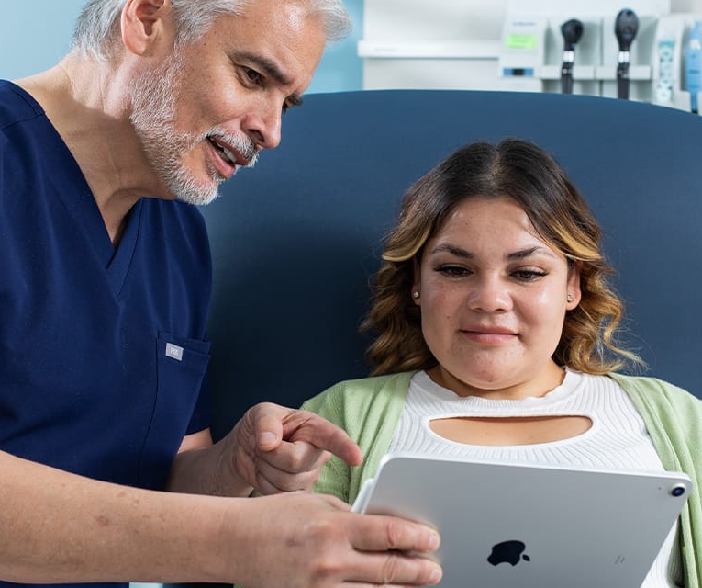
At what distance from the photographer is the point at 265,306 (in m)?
1.60

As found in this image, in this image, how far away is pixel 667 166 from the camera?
5.29 ft

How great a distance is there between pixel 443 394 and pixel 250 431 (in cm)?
34

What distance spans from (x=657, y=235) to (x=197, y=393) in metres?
0.66

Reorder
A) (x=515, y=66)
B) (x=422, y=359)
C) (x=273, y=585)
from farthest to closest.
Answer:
(x=515, y=66), (x=422, y=359), (x=273, y=585)

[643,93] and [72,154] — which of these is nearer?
[72,154]

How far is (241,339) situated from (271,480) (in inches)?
16.5

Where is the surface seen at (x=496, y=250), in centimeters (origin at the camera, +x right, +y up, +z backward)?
(18, 5, -139)

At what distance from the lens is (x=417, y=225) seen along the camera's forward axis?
1.47 meters

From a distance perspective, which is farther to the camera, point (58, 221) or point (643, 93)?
point (643, 93)

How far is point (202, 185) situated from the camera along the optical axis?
124cm

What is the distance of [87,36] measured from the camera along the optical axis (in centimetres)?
127

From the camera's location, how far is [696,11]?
7.73ft

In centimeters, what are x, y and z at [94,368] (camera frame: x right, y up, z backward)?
(-27, -8, -121)

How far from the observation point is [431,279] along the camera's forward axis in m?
1.43

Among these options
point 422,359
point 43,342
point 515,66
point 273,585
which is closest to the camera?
point 273,585

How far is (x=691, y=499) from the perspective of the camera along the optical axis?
1330 mm

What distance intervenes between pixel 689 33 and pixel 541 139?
0.83 m

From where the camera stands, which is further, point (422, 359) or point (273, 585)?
point (422, 359)

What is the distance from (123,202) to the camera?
4.26 ft

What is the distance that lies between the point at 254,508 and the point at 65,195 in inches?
19.9

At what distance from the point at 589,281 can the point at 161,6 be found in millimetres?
657

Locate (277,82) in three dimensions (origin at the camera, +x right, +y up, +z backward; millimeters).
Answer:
(-78, 224, -1217)
